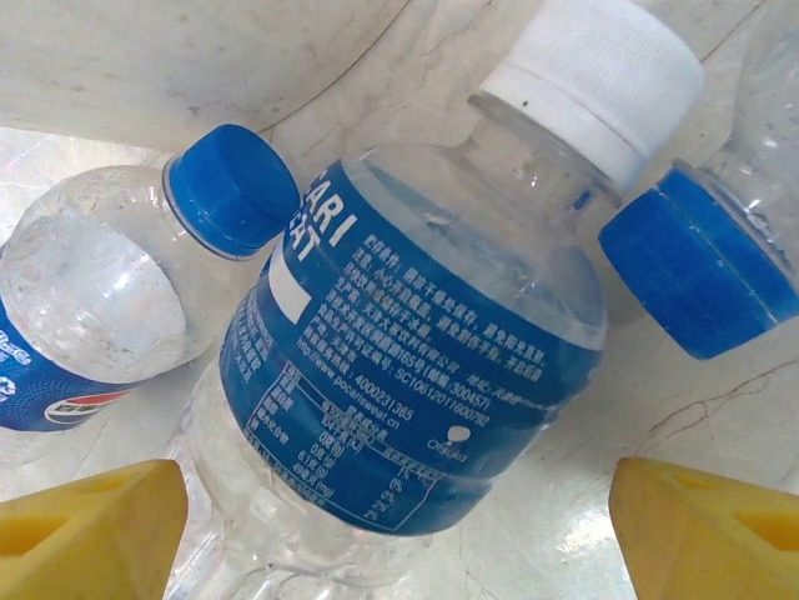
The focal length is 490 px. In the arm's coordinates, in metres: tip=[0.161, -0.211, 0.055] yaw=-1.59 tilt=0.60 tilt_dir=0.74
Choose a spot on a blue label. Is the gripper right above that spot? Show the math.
Blue label: pixel (381, 381)
Where the gripper would land: (396, 487)
Offset right in the picture ≈ 0.006 m (as if seen from straight overhead; perspective puts the point's pixel left of the landing spot)
Offset up in the picture ≈ 0.024 m
Picture right, in the arm's axes = (cos(yaw), sin(yaw)) = (cos(-1.59), sin(-1.59)) = (-0.019, -1.000)
Picture up, in the arm's axes = (-sin(yaw), cos(yaw)) = (1.000, -0.019)
Move = offset right * picture right + offset up * picture up = 0.006 * (-0.019, -1.000) + 0.024 * (1.000, -0.019) = (0.024, -0.006) m
Goal = tip + move = (0.161, -0.211) + (0.024, -0.006) = (0.185, -0.217) m
Length of the move = sqrt(0.024^2 + (-0.006)^2) = 0.025 m
Lined up (within 0.02 m)? 0.025 >= 0.02, so no
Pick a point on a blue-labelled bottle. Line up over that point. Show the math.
Blue-labelled bottle: pixel (420, 324)
Where the gripper would land: (396, 487)
Offset right in the picture ≈ 0.011 m
Offset up in the picture ≈ 0.032 m
Picture right, in the arm's axes = (cos(yaw), sin(yaw)) = (cos(-1.59), sin(-1.59)) = (-0.019, -1.000)
Picture up, in the arm's axes = (-sin(yaw), cos(yaw)) = (1.000, -0.019)
Move = offset right * picture right + offset up * picture up = 0.011 * (-0.019, -1.000) + 0.032 * (1.000, -0.019) = (0.032, -0.012) m
Goal = tip + move = (0.161, -0.211) + (0.032, -0.012) = (0.193, -0.223) m
Length of the move = sqrt(0.032^2 + (-0.012)^2) = 0.034 m
Lined up before the move (within 0.02 m)? 0.034 >= 0.02, so no
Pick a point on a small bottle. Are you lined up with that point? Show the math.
Small bottle: pixel (126, 274)
Where the gripper would land: (396, 487)
Offset right in the picture ≈ -0.081 m
Offset up in the picture ≈ 0.042 m
Picture right, in the arm's axes = (cos(yaw), sin(yaw)) = (cos(-1.59), sin(-1.59)) = (-0.019, -1.000)
Picture up, in the arm's axes = (-sin(yaw), cos(yaw)) = (1.000, -0.019)
Move = offset right * picture right + offset up * picture up = -0.081 * (-0.019, -1.000) + 0.042 * (1.000, -0.019) = (0.044, 0.080) m
Goal = tip + move = (0.161, -0.211) + (0.044, 0.080) = (0.205, -0.131) m
Length of the move = sqrt(0.044^2 + 0.080^2) = 0.091 m
Lined up (within 0.02 m)? 0.091 >= 0.02, so no
